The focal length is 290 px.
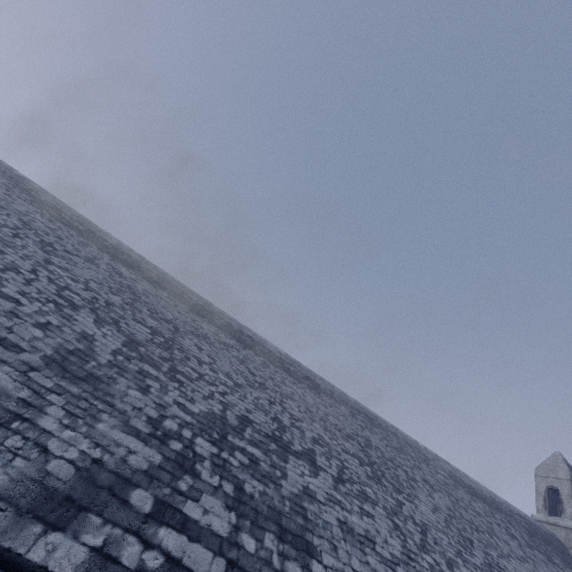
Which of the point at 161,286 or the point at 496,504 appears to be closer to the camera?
the point at 161,286

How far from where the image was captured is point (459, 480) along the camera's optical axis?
40.3ft

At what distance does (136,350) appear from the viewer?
6.84 meters

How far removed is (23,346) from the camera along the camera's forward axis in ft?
16.6

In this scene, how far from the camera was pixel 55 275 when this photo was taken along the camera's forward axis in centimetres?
736

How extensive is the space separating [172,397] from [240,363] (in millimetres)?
3448

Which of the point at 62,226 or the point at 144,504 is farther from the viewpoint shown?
the point at 62,226

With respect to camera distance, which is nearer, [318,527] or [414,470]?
[318,527]

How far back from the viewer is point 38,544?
3.10 metres

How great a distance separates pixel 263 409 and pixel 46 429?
4.93 metres

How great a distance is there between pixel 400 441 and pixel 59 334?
41.4 ft

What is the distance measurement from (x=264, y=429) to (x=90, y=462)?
3965 millimetres

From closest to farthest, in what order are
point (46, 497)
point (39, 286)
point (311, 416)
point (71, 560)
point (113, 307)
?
point (71, 560) < point (46, 497) < point (39, 286) < point (113, 307) < point (311, 416)

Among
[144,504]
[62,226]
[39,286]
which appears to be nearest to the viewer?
[144,504]

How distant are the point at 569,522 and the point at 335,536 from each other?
52.7 ft

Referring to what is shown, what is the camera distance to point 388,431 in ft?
40.1

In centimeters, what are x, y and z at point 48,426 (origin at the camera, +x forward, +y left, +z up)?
(417, 346, -205)

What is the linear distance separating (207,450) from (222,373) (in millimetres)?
2872

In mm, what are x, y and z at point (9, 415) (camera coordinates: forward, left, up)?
(3992, 3861, -1803)

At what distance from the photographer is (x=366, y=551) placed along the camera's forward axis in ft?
19.0

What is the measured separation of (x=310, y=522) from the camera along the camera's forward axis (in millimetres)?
5551

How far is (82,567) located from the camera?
3.15 metres

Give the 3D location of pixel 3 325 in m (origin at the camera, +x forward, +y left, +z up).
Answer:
(5.13, 5.08, -0.71)
